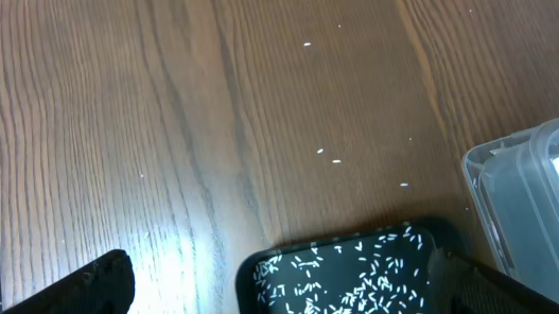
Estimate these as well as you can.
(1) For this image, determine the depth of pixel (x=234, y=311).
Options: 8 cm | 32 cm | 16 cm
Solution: 32 cm
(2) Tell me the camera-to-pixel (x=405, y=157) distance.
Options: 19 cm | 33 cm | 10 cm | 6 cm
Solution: 33 cm
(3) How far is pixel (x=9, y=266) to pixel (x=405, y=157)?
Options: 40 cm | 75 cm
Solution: 40 cm
